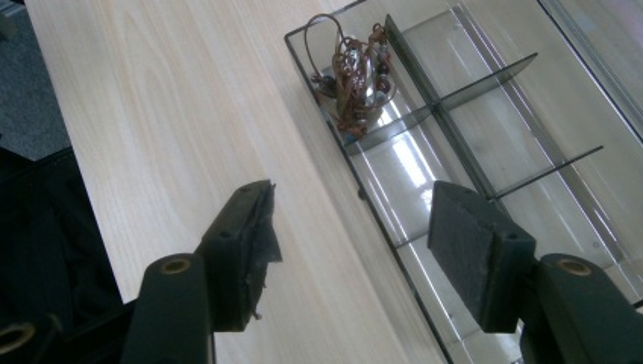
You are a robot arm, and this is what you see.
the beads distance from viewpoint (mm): 173
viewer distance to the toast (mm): no toast visible
